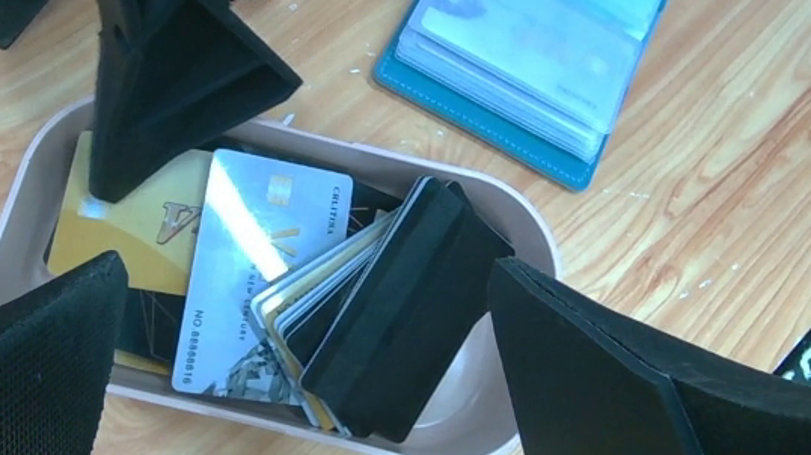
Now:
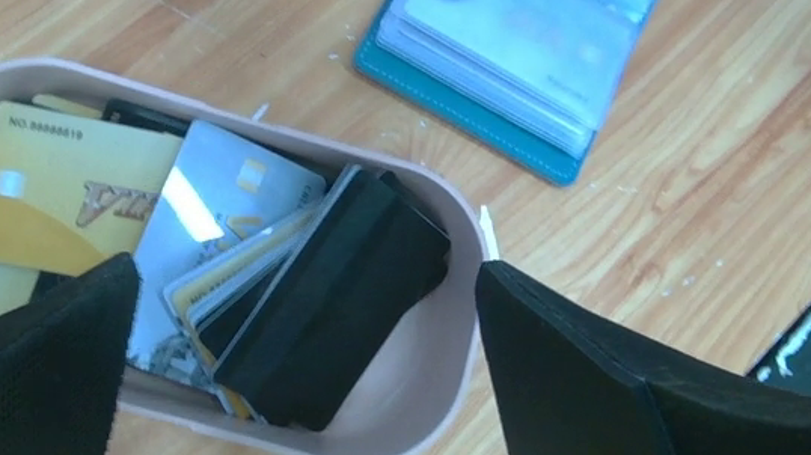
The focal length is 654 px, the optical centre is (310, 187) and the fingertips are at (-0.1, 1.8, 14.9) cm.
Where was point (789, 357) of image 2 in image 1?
out of view
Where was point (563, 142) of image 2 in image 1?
[574, 147]
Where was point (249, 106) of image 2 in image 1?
[276, 116]
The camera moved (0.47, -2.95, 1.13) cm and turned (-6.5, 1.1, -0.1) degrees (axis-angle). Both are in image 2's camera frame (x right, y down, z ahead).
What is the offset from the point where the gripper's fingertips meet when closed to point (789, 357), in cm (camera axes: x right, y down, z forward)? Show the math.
In image 1: out of view, so can't triangulate
Depth ~ 27.0 cm
Right of the camera ~ 20.1 cm
Down from the camera ~ 7.2 cm
From the fingertips = (right, down, depth) - fingertips = (20.1, 7.2, 27.0) - (-0.1, 1.8, 14.9) = (20.2, 5.4, 12.1) cm
Would the fingertips close on that exact spot? no
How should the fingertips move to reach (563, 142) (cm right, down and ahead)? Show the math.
In image 1: (574, 147)
Lens distortion: small
Corrected for the turn = (574, 147) rotated by (6.5, -1.1, 0.1) degrees = (563, 73)
Parallax in y = 73 - 142 = -69 px
Pixels from centre = 73 - 187 = -114 px
Depth = (focal length * move down - pixels from centre * move ahead) / parallax = (654 * (-2.95) - (-114) * 1.13) / (-69) = (-1929.3 - (-128.82)) / (-69) = -1800.48 / (-69) = 26.1 cm
Right of the camera = (x - centre x) * depth / focal length = (563 - 310) * 26.1 / 654 = 10.1 cm
Down from the camera = (y - centre y) * depth / focal length = (142 - 187) * 26.1 / 654 = -1.8 cm
From the fingertips = (right, down, depth) - fingertips = (10.1, -1.8, 26.1) - (-0.1, 1.8, 14.9) = (10.2, -3.6, 11.2) cm
Would the fingertips close on that exact spot? no
